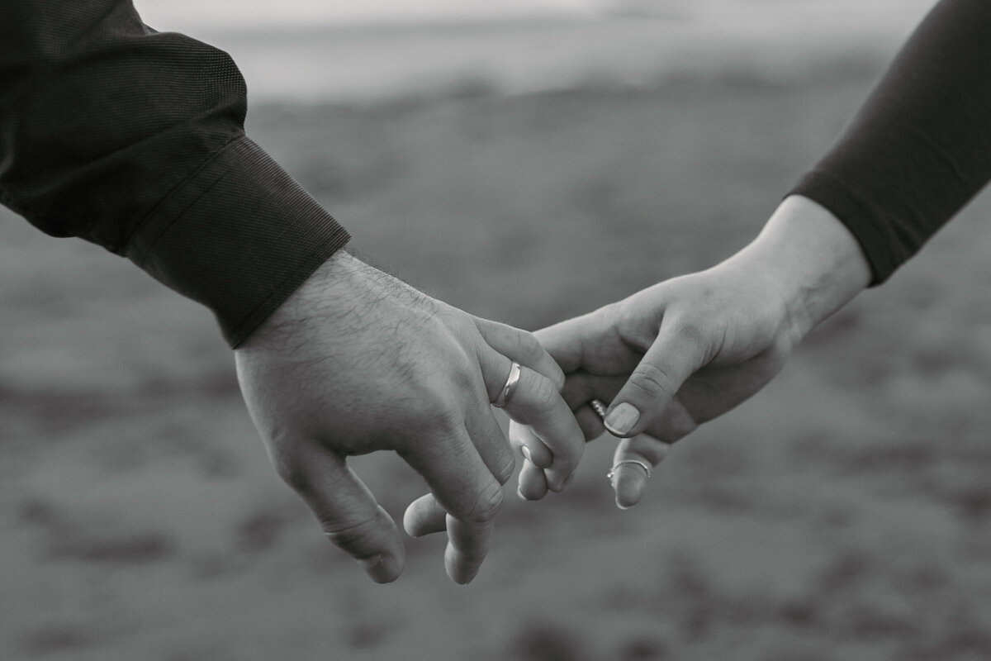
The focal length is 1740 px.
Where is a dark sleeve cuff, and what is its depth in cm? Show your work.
Location: (236, 238)
Edges: (127, 256), (331, 218)
Size in pixels = √((331 − 127)² + (256 − 218)²) = 208 px
True size ≈ 9.5 cm
Depth = focal length × true size ÷ size in pixels = 1740 × 9.5 ÷ 208 = 79.5 cm
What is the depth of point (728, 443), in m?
1.173
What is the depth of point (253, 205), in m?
0.797
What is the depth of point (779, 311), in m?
0.973
